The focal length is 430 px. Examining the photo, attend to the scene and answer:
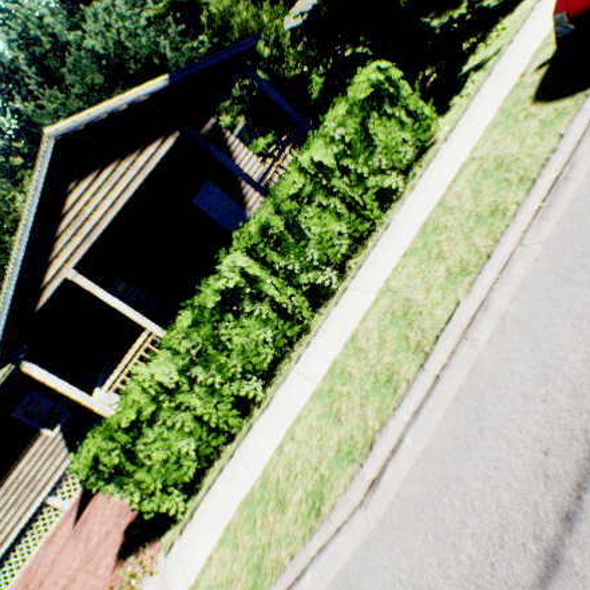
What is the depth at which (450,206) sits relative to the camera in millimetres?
6761

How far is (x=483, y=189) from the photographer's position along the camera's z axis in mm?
6289

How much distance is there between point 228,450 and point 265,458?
1.74m

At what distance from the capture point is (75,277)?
11.0 metres

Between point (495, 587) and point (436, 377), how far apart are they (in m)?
2.13

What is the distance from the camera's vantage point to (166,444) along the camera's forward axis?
7506mm

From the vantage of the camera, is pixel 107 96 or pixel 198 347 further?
pixel 107 96

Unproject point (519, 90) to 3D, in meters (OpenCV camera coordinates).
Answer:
(3.85, -3.50, 7.35)

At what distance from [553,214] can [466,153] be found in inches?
117

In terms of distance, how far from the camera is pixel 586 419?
128 inches

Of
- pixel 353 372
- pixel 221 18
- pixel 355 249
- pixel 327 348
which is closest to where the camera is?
pixel 353 372

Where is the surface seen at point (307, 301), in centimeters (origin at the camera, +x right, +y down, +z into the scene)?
(24, 14, 846)

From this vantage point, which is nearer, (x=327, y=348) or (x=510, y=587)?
(x=510, y=587)

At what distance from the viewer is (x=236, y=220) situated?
17499 mm

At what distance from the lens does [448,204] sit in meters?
6.85

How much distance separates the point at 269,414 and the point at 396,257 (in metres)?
3.41

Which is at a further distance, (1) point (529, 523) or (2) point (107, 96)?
(2) point (107, 96)

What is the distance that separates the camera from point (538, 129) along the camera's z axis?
6.12 meters

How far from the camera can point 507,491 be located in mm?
3388

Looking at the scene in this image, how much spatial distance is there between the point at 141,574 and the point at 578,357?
7741 millimetres

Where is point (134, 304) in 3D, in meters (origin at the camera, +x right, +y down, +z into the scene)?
(-9.59, 0.57, 25.62)

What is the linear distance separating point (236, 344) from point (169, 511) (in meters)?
3.27

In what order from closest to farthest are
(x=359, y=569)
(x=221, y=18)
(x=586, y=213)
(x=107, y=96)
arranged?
(x=359, y=569), (x=586, y=213), (x=221, y=18), (x=107, y=96)
